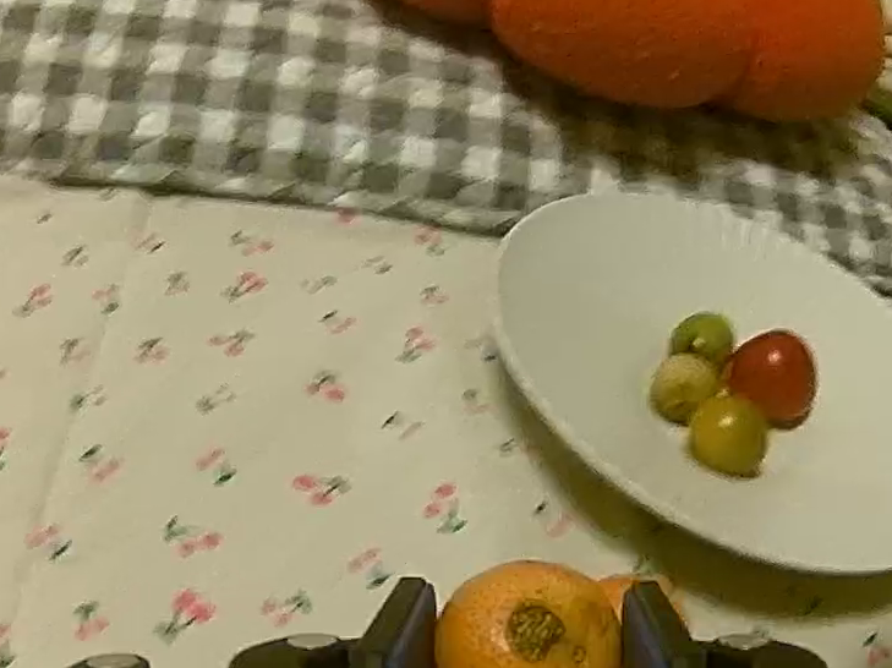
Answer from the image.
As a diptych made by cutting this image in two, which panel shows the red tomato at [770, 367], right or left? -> right
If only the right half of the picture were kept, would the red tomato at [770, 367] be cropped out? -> no
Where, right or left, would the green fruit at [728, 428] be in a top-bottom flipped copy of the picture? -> right
